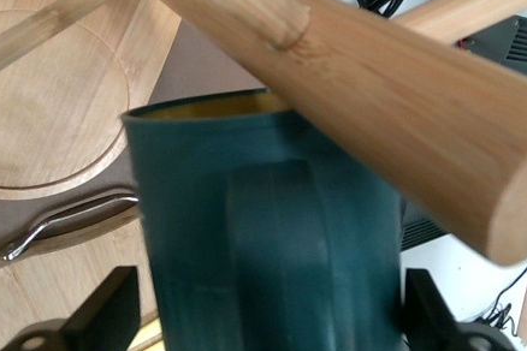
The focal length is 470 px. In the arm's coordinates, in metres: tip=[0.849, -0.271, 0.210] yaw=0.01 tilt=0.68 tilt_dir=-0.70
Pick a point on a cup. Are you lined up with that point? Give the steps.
Cup: pixel (260, 212)
Where the gripper would land if it went straight down: (126, 90)
Gap right in the image ≈ -0.019 m (measured parallel to the ground, though from here the point appears right of the landing spot)
Gap up in the image ≈ 0.072 m (measured parallel to the ground, though from here the point appears below the landing spot)
Image right, in the arm's axes = (cos(yaw), sin(yaw)) = (cos(0.01), sin(0.01)) = (1.000, 0.010)
Image up, in the arm's axes = (-sin(yaw), cos(yaw)) = (-0.010, 1.000)
Move = gap right × image right + gap up × image up = -0.019 × (1.000, 0.010) + 0.072 × (-0.010, 1.000) = (-0.020, 0.072) m
Goal = tip + move = (0.849, -0.271) + (-0.020, 0.072) = (0.829, -0.199) m
Length of the move = √((-0.020)² + 0.072²) = 0.075 m
Lined up (within 0.02 m)? 0.075 ≥ 0.02, so no
